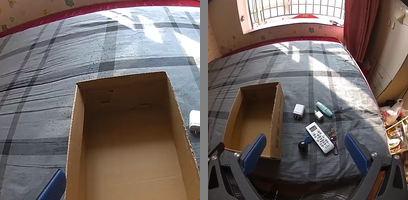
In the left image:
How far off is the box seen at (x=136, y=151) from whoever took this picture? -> 0.384 m.
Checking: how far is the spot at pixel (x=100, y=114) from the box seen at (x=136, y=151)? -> 0.146 m.
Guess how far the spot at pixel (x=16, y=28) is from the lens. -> 1.349 m.
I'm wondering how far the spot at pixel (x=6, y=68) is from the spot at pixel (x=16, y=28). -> 0.778 m.
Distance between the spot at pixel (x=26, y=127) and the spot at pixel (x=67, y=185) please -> 0.324 m.
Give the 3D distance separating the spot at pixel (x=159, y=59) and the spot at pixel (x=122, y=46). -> 0.175 m.
